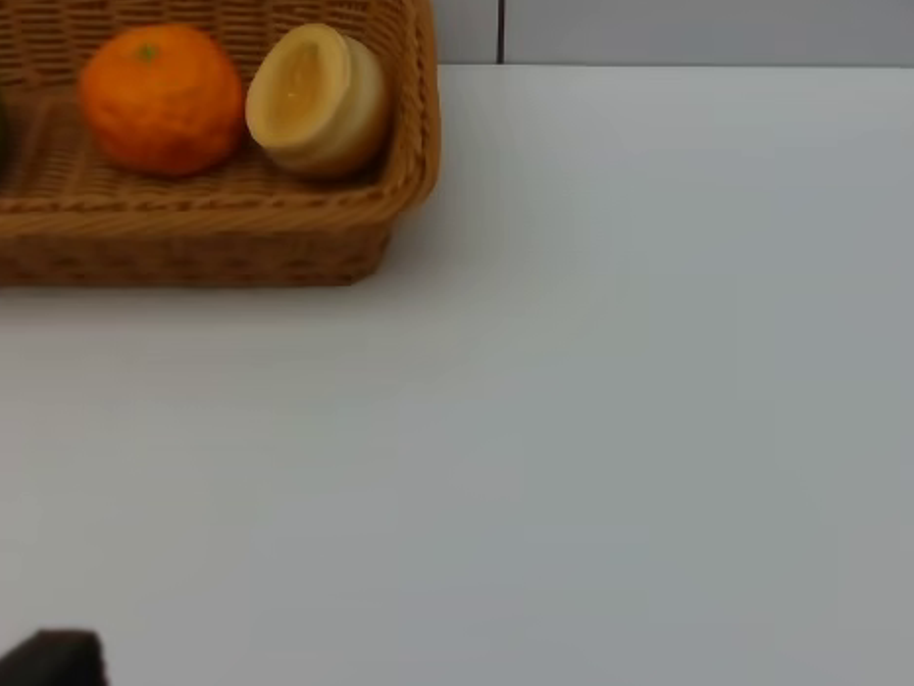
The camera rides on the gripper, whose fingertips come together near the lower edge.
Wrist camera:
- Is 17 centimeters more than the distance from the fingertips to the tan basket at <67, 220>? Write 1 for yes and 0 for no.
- 0
